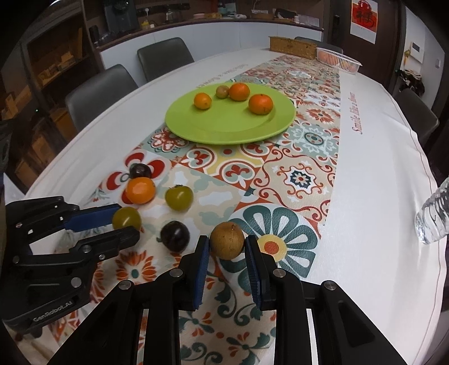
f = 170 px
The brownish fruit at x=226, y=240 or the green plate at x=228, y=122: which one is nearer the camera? brownish fruit
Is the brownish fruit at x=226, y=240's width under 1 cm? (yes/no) No.
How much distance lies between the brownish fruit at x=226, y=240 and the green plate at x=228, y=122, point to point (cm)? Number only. 20.3
